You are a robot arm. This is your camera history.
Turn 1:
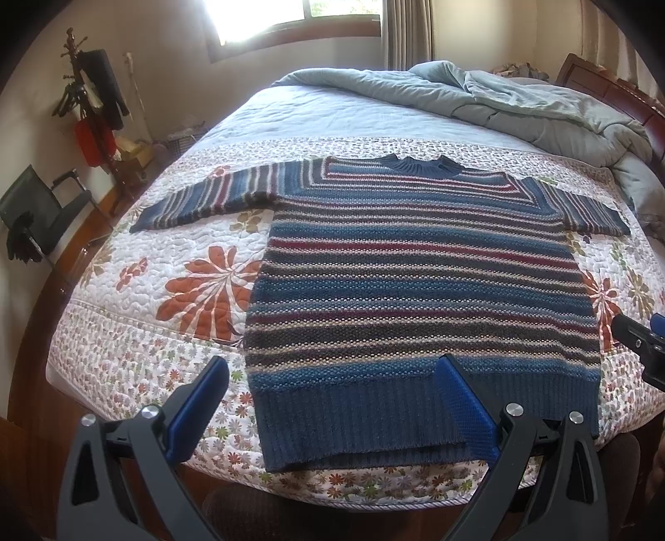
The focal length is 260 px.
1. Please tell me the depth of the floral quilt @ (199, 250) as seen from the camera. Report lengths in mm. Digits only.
376
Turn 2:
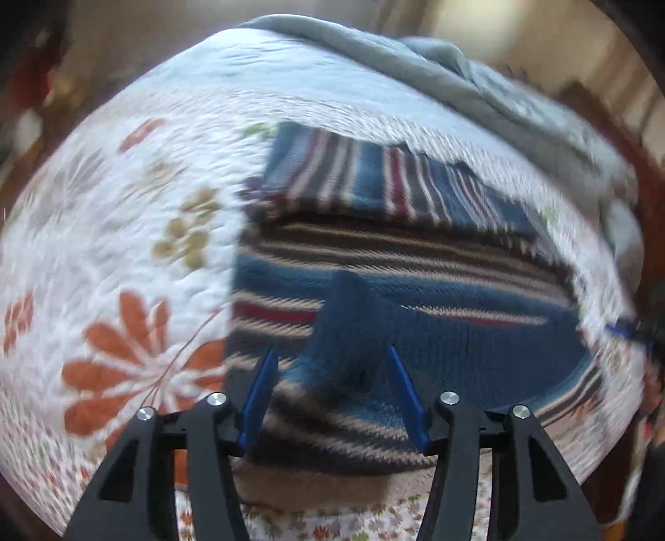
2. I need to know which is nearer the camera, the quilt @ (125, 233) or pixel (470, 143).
quilt @ (125, 233)
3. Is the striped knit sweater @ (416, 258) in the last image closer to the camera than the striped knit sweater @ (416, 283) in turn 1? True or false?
true
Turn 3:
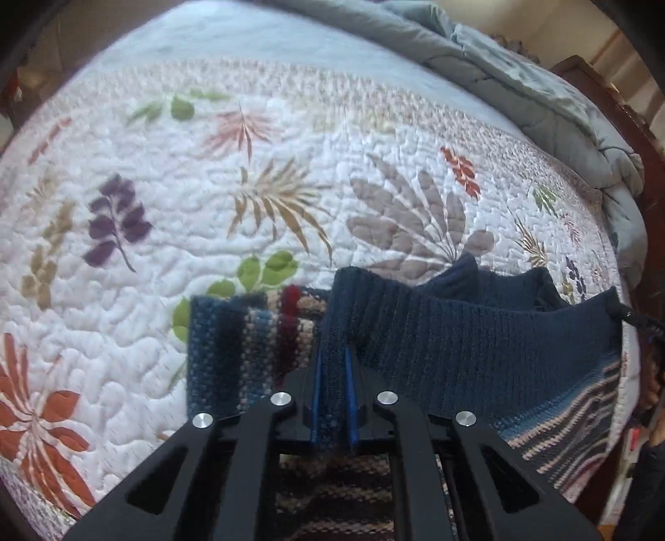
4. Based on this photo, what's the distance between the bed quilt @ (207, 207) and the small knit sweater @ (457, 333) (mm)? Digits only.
196
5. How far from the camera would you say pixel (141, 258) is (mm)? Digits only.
140
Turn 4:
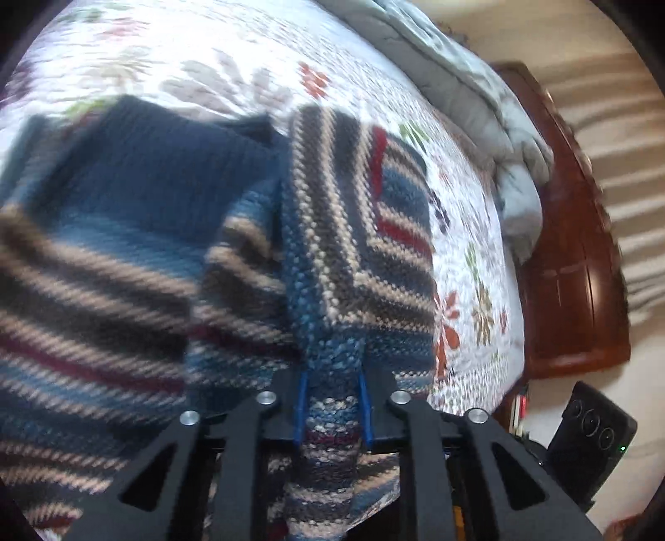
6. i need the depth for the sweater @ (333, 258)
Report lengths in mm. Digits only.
114
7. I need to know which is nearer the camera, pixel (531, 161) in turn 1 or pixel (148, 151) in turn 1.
pixel (531, 161) in turn 1
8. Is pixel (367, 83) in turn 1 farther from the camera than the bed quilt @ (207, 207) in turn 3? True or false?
true
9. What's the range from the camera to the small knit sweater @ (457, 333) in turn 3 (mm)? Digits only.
151
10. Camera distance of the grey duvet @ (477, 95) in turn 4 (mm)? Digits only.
514
